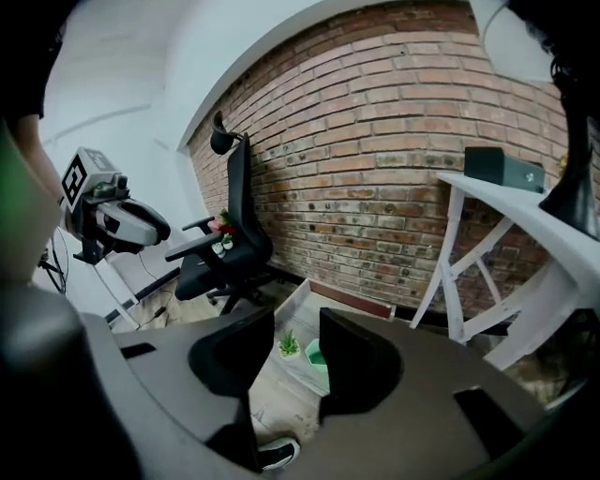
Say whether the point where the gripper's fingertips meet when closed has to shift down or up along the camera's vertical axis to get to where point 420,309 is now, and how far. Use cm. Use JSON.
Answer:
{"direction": "down", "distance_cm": 22.7}

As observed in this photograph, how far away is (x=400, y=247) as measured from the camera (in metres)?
0.522

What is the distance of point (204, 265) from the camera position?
65.6 centimetres

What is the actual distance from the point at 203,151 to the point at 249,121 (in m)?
0.774

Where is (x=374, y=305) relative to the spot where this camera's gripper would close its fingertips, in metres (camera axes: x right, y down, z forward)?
(0.246, 0.152, 0.283)

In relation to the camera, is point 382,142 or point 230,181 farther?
point 230,181

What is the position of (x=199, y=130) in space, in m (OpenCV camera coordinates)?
(-0.941, -1.042, 1.006)

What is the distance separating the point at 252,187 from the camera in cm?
90.1

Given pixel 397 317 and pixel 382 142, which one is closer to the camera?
pixel 382 142

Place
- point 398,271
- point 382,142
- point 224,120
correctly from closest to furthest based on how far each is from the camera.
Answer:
point 382,142 < point 398,271 < point 224,120

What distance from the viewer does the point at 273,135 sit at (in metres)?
0.631

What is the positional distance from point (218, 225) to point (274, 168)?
67.9 centimetres

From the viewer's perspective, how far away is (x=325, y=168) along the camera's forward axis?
0.566 metres

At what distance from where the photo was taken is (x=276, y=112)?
0.557m

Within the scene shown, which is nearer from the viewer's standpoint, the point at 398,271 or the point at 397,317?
the point at 398,271

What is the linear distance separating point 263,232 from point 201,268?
39.2cm

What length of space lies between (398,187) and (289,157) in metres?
0.504

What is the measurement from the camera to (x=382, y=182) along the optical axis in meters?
0.464

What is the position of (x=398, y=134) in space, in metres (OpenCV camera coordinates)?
(0.340, -0.352, 0.353)

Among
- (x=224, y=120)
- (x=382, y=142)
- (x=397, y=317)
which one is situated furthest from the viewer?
(x=224, y=120)

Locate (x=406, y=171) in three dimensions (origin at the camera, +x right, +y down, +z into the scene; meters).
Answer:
(0.376, -0.236, 0.394)

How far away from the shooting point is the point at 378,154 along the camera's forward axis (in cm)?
42.5

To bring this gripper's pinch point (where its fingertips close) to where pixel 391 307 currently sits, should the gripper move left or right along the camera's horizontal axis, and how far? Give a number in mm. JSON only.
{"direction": "right", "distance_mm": 285}

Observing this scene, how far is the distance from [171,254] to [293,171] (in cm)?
63.9

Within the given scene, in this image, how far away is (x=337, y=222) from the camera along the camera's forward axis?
65.3 centimetres

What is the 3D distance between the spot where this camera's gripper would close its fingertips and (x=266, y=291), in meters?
1.040

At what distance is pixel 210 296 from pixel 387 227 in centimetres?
127.4
